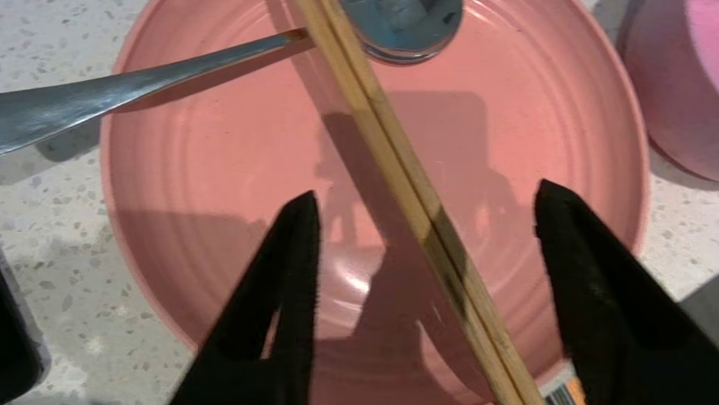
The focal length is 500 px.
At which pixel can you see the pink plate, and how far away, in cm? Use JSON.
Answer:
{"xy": [226, 197], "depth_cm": 17.9}

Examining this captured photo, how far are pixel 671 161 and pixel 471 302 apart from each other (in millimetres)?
131

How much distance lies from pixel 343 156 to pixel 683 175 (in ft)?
0.493

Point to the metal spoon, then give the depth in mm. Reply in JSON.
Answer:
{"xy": [401, 4], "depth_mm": 202}

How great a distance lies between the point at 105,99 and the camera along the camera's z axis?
0.569 ft

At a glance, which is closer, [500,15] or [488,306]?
[488,306]

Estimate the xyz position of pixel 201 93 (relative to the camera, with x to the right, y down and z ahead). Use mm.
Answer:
(-58, -39, 189)

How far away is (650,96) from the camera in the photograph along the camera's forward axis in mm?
195

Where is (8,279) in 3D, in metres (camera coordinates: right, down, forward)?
(-0.116, 0.026, 0.171)

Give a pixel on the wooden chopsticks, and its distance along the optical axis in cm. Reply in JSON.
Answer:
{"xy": [395, 165], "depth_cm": 16.0}

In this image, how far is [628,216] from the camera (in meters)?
0.176

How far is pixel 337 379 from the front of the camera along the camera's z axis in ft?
0.538

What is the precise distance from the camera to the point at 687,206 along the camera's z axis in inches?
8.24

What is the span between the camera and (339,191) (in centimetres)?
18.8

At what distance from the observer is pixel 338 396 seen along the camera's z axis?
158mm

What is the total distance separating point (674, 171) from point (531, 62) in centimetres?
8.1

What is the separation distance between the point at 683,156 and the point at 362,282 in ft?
0.463

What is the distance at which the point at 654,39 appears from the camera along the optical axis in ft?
0.602
